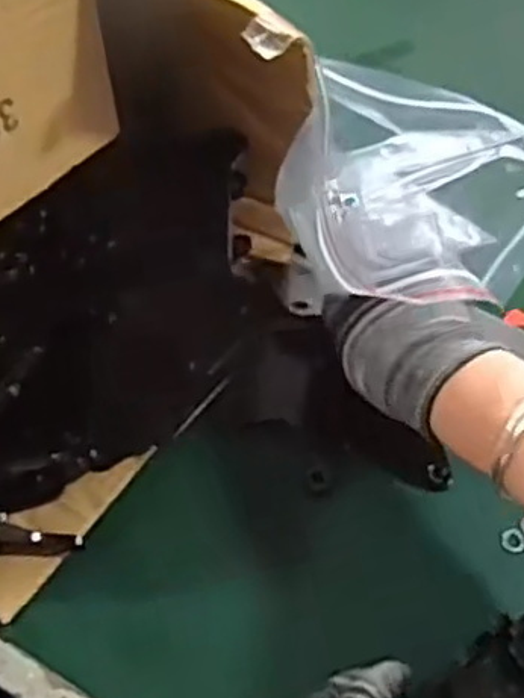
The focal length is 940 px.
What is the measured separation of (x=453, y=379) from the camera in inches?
18.13

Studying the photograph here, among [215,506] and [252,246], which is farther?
[252,246]

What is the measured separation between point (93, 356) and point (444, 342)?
0.191 metres

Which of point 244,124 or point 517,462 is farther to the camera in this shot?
point 244,124

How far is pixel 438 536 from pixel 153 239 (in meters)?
0.230

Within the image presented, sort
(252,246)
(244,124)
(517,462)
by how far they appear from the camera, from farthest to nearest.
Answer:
(252,246) > (244,124) > (517,462)

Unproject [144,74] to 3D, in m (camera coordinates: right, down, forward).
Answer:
(-0.065, -0.152, 0.514)

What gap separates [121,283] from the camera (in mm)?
532

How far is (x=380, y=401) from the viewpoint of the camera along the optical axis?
49.7 centimetres

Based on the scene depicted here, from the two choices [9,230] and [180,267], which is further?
[180,267]

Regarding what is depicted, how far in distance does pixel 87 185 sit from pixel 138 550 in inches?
7.83

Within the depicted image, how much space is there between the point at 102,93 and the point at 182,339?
146 mm

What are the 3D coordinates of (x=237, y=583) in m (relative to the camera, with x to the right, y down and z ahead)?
(-0.012, 0.122, 0.514)

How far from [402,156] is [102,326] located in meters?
0.189

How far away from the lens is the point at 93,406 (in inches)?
20.75

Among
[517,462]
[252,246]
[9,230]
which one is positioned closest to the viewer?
[517,462]

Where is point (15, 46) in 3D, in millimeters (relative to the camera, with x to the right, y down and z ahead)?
(-110, -136, 420)

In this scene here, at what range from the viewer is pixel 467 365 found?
46.3 centimetres

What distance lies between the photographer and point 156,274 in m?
0.537

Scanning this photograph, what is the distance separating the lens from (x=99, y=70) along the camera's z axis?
0.468 meters

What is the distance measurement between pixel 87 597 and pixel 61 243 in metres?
0.186

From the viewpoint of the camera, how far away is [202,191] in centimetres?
53.8

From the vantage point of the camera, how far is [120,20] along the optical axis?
0.502 m
